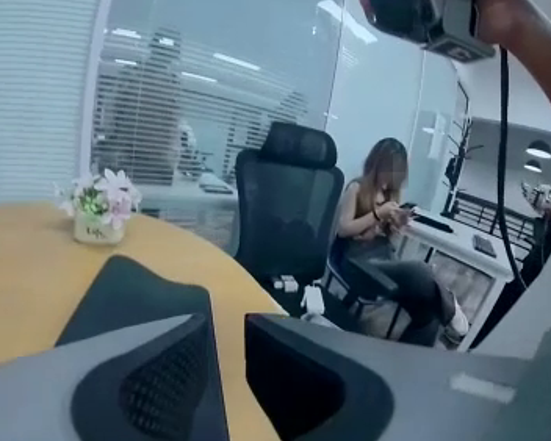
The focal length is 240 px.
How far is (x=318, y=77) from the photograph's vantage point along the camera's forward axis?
1.103 metres

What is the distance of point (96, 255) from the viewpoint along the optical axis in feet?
1.401

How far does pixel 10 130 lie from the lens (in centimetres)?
42.9

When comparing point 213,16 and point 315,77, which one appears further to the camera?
point 315,77

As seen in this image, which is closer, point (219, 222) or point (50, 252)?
point (50, 252)

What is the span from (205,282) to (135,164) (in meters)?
0.578

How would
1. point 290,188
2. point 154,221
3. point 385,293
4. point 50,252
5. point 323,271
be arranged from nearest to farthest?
point 50,252, point 154,221, point 385,293, point 290,188, point 323,271

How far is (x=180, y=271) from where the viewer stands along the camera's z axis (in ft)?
1.582

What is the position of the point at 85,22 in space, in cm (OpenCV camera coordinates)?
(-57.9, -64.7, 44.8)

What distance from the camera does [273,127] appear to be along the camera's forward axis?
956mm

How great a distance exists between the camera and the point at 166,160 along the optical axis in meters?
0.824

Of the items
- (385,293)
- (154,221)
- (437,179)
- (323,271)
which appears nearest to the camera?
(154,221)

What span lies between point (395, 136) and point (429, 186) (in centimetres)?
116.0

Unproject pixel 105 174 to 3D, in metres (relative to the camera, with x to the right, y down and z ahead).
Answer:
(-0.363, -0.098, 0.417)

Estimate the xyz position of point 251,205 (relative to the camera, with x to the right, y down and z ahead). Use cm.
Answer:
(-10.0, -6.2, 98.9)

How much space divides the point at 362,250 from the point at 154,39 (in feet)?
4.478

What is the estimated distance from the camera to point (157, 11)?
22.61 inches

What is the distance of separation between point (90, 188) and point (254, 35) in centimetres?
88.9

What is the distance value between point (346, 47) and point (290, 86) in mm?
474

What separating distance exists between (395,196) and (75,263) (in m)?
1.530

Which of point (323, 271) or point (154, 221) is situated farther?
point (323, 271)

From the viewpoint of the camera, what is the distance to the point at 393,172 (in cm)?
129.1

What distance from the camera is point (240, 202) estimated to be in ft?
3.216
